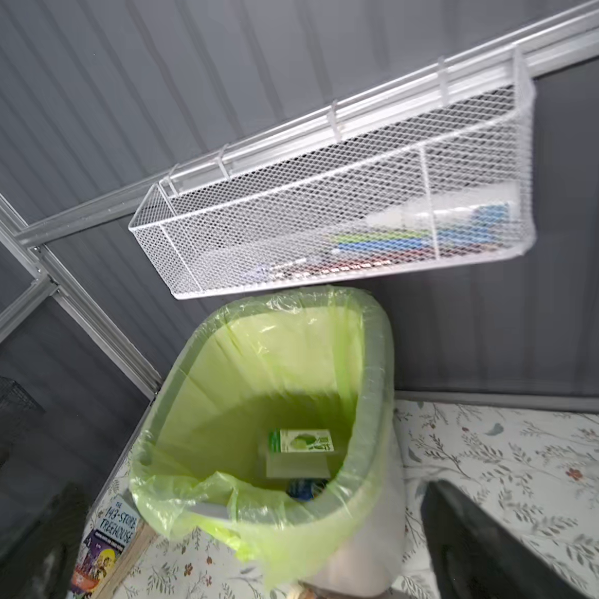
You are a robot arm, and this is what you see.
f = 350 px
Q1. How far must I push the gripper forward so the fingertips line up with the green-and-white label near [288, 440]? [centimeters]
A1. 30.1 cm

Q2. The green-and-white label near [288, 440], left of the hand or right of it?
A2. right

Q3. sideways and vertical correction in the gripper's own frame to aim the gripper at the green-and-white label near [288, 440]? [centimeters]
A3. right 5.3 cm and down 30.7 cm

